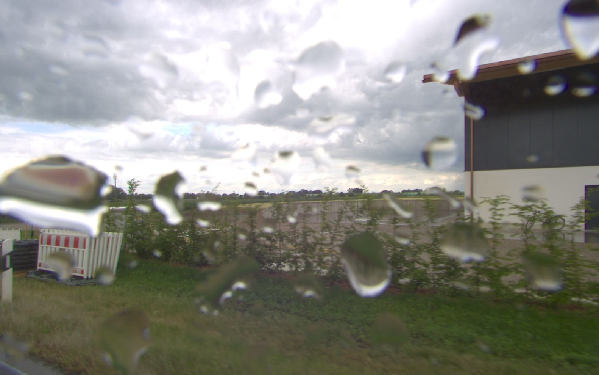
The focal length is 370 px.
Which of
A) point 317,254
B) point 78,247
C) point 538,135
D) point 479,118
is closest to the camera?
point 317,254

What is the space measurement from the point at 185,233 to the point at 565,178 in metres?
18.8

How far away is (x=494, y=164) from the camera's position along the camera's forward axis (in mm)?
20580

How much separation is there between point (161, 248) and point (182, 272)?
155cm

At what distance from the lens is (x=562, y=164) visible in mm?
19073

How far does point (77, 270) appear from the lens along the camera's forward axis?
848cm

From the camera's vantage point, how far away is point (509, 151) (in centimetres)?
2027

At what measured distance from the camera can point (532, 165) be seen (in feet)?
64.6

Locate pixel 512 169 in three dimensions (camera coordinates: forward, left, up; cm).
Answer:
(2012, -1130, 90)

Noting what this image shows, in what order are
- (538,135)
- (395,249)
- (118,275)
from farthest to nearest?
(538,135)
(118,275)
(395,249)

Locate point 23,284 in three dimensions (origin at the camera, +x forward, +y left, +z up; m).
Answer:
(7.58, 5.81, -1.95)

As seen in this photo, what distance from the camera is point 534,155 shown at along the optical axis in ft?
64.5

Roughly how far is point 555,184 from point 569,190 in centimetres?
65

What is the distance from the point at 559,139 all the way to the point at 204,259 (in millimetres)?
18758

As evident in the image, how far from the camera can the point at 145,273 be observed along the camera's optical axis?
9119 mm

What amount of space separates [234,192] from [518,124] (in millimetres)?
17519

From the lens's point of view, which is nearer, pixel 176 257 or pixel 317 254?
pixel 317 254

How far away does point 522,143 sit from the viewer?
1995cm

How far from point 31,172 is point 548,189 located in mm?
27064

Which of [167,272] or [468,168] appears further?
[468,168]

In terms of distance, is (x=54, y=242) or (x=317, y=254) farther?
(x=54, y=242)

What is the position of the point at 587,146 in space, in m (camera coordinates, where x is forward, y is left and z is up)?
(18.61, -14.03, 1.91)

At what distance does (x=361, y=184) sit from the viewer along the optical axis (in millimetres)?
7251
